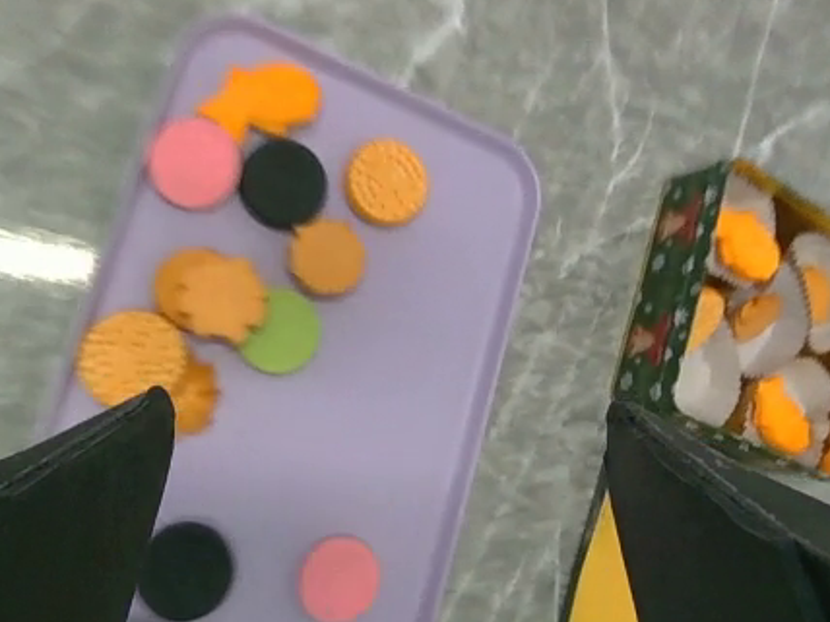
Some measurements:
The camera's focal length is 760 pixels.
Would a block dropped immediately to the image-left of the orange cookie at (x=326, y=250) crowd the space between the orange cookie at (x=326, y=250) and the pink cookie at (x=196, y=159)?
yes

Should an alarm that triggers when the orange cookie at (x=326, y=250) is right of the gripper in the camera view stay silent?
yes

